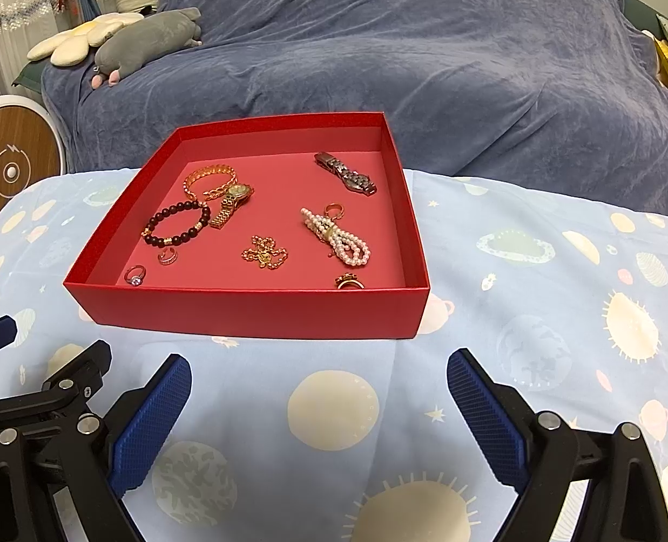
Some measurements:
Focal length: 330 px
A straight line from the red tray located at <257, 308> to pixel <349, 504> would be 0.118m long.
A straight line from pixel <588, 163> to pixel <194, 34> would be 1.378m long.
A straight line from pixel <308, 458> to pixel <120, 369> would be 0.141m long.
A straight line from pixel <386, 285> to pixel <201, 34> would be 1.358m long.
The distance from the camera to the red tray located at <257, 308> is 0.180m.
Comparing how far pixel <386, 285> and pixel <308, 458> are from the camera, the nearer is pixel <308, 458>.
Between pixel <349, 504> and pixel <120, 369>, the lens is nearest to pixel <349, 504>.
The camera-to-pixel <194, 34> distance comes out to 0.954m.
